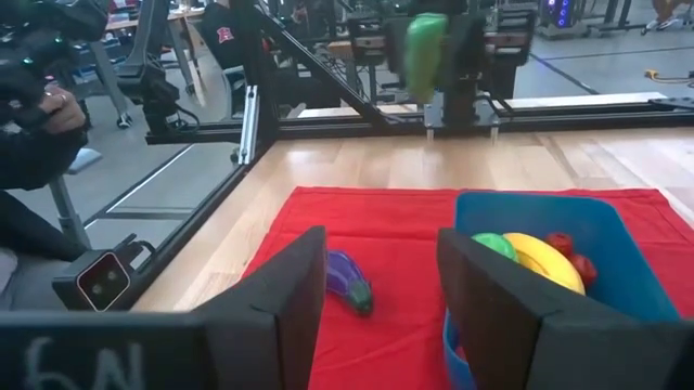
Query: If a vertical line swept across the image from right to left, which would it hit last: the purple eggplant or the yellow banana?
A) the yellow banana
B) the purple eggplant
Result: B
Query: Someone meant to say 'the left one' of the purple eggplant and the yellow banana, as the camera sees them, but said 'the right one' by mistake. Which did they intend, the yellow banana or the purple eggplant?
A) the yellow banana
B) the purple eggplant
Result: B
